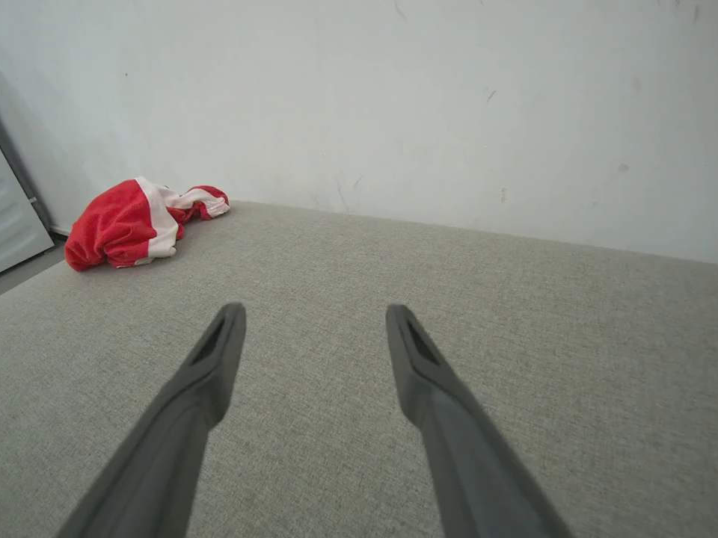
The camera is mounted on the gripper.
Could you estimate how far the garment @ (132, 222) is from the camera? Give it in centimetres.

approximately 39.9 cm

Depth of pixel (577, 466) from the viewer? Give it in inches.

approximately 7.0 in

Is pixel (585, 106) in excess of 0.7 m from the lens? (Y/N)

N

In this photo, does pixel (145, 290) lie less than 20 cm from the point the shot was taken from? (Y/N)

N

